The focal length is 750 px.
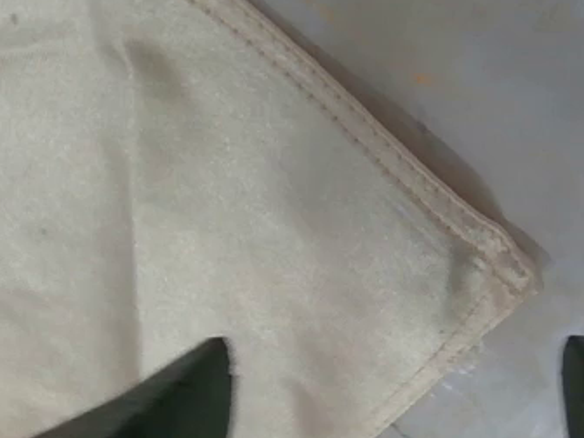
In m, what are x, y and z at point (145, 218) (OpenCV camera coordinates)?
(-0.032, 0.000, 0.177)

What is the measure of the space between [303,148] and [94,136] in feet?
0.151

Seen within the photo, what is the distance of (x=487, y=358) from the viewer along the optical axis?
0.169m

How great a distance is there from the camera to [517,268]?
6.12 inches

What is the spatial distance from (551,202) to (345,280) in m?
0.050

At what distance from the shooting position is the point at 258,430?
20.2 cm

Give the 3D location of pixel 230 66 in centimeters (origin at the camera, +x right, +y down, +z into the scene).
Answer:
(-1.1, -3.0, 15.3)

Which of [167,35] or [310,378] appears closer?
[167,35]

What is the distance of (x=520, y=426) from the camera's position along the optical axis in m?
0.177

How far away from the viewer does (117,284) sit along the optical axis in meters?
0.189

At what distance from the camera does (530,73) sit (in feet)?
0.442

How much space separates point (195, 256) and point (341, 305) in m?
0.035

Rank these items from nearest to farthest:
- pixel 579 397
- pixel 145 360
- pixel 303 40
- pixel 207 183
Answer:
pixel 579 397, pixel 303 40, pixel 207 183, pixel 145 360

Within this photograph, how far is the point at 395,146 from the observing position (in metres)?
0.150

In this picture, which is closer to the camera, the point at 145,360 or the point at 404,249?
the point at 404,249

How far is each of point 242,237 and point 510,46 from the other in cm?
7.3

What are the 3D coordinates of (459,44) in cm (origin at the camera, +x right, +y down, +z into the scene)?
(3.1, -3.2, 13.6)

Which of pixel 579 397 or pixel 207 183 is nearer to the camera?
pixel 579 397

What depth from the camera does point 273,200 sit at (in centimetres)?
16.5

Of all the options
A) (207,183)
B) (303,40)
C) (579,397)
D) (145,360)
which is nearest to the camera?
(579,397)

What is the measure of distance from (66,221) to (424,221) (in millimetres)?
84

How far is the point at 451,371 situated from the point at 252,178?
0.065m

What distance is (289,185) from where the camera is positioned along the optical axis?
16.2 cm
